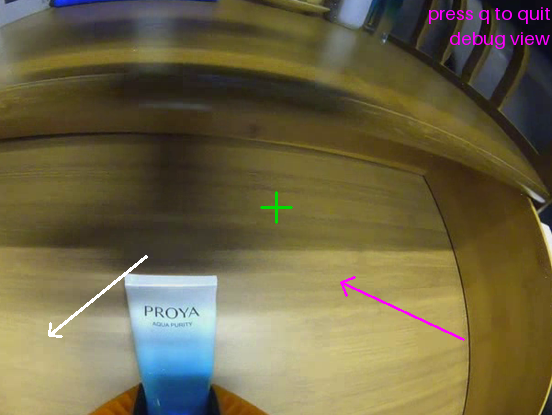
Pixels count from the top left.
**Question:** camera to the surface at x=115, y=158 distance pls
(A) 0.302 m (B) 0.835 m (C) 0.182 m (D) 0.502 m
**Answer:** C

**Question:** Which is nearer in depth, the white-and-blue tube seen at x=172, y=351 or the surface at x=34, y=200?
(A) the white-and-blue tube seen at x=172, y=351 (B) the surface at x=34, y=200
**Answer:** A

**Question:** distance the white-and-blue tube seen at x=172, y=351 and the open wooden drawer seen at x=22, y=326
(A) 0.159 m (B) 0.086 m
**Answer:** B

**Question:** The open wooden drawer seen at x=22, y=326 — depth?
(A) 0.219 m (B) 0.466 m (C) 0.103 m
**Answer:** C

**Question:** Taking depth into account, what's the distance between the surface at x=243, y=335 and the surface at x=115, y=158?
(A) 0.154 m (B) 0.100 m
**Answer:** A

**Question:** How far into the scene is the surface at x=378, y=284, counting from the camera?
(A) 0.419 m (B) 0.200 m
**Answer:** B

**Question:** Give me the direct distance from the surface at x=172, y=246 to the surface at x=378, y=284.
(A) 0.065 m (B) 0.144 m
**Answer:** B

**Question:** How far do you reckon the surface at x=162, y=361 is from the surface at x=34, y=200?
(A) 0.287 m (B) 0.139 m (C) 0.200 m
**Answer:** B

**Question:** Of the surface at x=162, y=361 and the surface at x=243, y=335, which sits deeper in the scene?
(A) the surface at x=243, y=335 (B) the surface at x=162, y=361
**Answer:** A

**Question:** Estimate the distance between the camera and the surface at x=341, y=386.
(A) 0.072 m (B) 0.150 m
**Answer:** B

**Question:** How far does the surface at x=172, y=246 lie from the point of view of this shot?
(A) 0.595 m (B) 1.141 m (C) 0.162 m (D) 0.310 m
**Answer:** C

